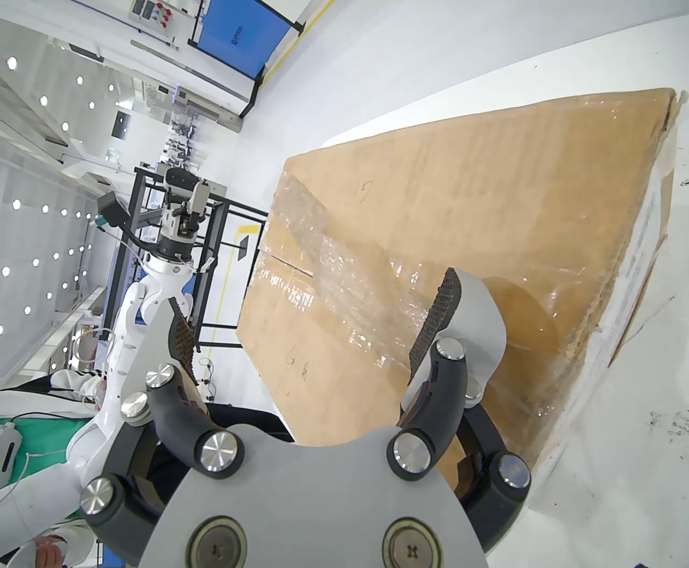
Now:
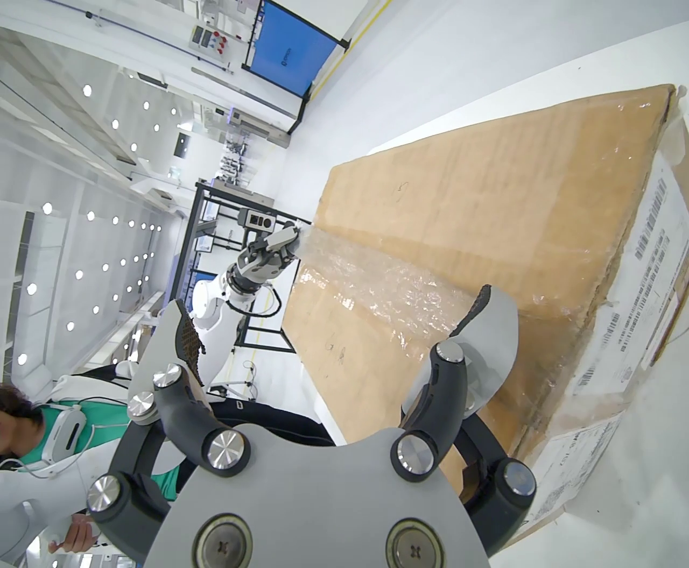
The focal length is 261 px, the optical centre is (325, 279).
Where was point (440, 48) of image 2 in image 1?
[397, 38]
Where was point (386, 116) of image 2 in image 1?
[344, 105]
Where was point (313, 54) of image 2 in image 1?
[265, 34]
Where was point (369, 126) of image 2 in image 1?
[326, 113]
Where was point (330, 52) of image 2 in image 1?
[284, 34]
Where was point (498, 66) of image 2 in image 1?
[451, 62]
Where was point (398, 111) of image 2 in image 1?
[355, 99]
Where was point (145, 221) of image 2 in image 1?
[80, 209]
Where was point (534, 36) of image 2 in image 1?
[485, 33]
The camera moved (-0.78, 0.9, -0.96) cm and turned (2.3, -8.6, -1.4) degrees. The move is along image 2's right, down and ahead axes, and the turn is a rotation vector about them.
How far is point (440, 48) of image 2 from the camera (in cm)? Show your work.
Match in image 1: (397, 38)
Lens distortion: too large to triangulate
Depth ≈ 143.7 cm
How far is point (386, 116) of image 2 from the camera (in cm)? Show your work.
Match in image 1: (344, 105)
Lens distortion: too large to triangulate
Depth ≈ 188.8 cm
